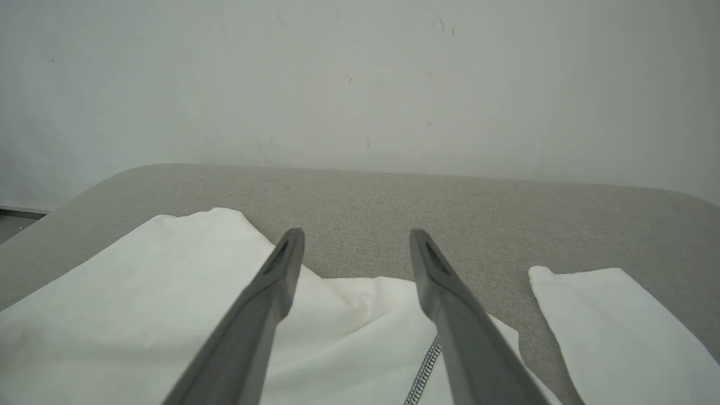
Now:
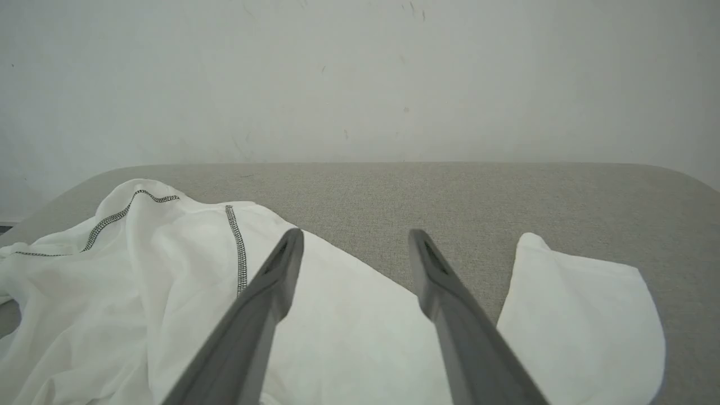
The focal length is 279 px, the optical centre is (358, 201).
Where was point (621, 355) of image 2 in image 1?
[641, 381]
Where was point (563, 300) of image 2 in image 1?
[585, 323]
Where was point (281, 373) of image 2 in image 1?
[308, 377]
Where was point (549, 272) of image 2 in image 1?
[572, 295]
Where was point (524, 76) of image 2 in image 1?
[549, 96]
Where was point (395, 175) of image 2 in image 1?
[417, 188]
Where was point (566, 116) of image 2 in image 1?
[590, 136]
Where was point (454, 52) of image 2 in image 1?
[480, 69]
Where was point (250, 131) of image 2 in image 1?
[274, 135]
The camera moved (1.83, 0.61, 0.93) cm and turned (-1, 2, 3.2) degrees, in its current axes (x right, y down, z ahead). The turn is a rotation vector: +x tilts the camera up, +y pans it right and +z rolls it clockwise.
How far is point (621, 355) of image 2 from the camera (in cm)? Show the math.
Match in image 1: (641, 381)
Lens distortion: too large to triangulate
Depth by eye ≈ 18.5 cm
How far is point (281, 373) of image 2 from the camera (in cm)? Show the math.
Match in image 1: (308, 377)
Lens distortion: small
With the camera's turn undone = (308, 377) rotated by (1, -2, -3.2) degrees = (308, 374)
Disparity in x = 308 - 281 = 27 px
Pixels from centre = 308 - 358 = -50 px
Depth = (focal length * move right - pixels from centre * move ahead) / disparity = (279 * 1.83 - (-50) * 0.93) / 27 = (510.57 - (-46.5)) / 27 = 557.07 / 27 = 20.6 cm
